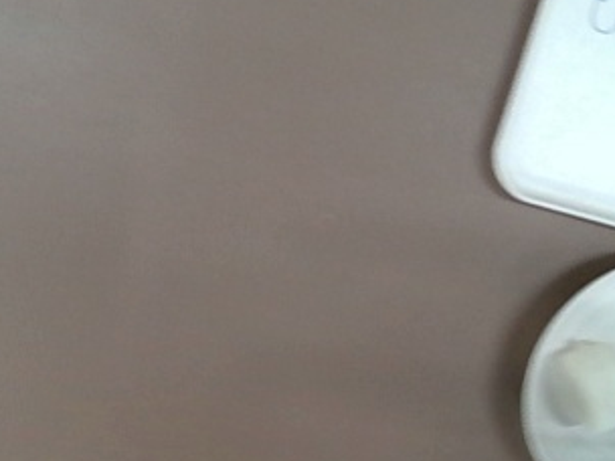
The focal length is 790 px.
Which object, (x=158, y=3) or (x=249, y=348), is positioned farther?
(x=249, y=348)

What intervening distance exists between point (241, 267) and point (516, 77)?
0.229m

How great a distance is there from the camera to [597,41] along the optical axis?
1.823 feet

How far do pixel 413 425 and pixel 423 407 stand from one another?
16 mm

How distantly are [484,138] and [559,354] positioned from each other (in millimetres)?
169

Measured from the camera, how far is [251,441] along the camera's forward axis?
0.575 meters

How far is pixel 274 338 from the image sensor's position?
0.566 m

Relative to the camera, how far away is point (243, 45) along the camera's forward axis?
1.755 ft

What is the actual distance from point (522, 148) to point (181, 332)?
0.272 meters

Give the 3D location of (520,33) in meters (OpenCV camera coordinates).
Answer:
(0.143, -0.132, 0.554)

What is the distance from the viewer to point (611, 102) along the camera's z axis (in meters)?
0.563

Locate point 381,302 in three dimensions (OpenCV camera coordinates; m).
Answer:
(0.052, 0.053, 0.571)

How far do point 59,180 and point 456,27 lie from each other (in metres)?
0.288

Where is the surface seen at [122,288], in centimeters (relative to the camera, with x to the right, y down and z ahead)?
(-13.2, 4.1, 54.9)

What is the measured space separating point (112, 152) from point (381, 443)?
0.291 m

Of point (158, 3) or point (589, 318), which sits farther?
point (589, 318)

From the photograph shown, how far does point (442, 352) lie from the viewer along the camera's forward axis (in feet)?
1.908

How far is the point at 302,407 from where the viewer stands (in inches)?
22.66

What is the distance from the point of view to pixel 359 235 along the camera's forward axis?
0.562m

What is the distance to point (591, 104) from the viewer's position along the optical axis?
1.842 feet
